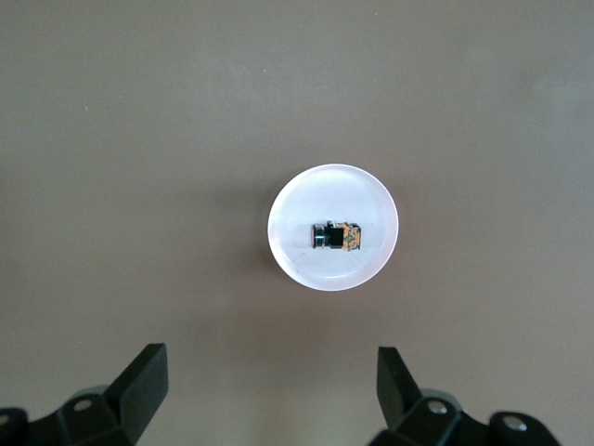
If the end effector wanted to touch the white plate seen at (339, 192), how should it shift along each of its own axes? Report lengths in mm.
right: 70, up: 64, forward: 355
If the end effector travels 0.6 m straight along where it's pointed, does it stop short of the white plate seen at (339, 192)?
no
